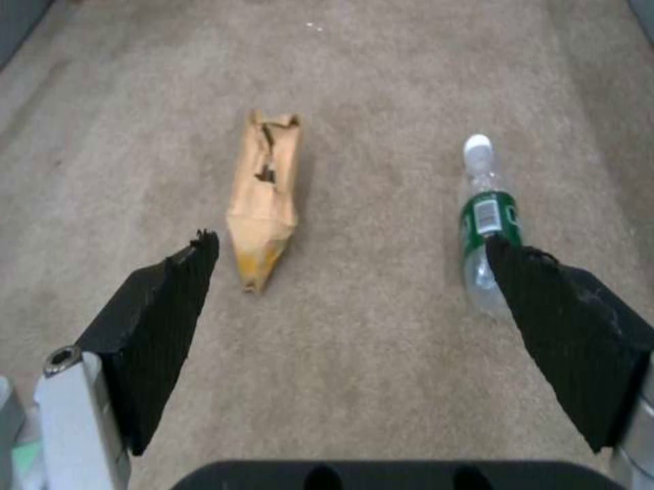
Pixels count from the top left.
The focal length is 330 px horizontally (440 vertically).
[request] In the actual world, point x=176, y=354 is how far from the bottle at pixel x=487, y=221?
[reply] 301 millimetres
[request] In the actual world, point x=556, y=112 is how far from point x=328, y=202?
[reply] 329 millimetres
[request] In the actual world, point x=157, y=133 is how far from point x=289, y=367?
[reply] 401 millimetres
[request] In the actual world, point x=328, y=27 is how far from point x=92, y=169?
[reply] 451 millimetres
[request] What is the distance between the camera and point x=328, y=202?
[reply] 436 millimetres
